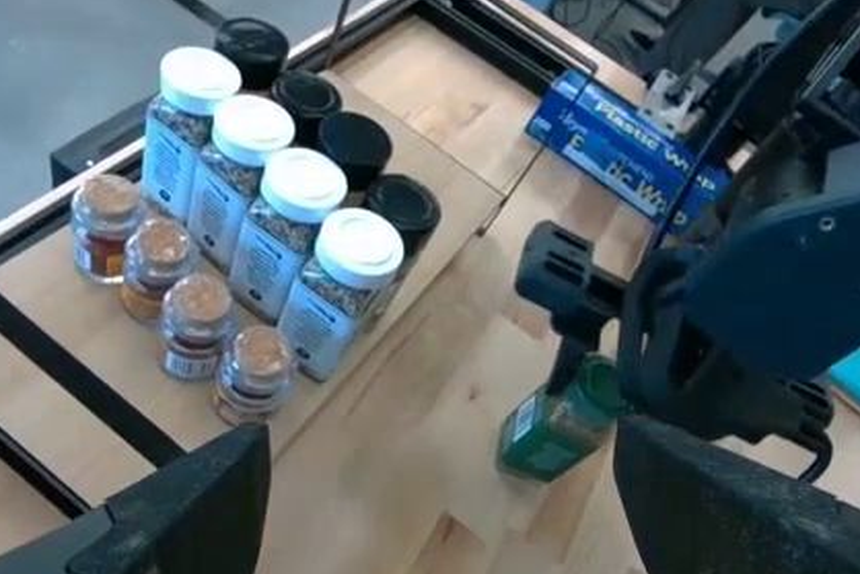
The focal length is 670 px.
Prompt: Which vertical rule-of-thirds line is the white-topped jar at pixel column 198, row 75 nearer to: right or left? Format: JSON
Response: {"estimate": "left"}

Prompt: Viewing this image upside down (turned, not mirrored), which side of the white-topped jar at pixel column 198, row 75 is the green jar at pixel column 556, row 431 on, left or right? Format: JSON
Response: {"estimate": "left"}

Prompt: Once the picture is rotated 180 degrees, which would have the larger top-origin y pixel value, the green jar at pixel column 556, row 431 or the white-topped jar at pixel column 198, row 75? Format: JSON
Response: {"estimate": "the white-topped jar"}

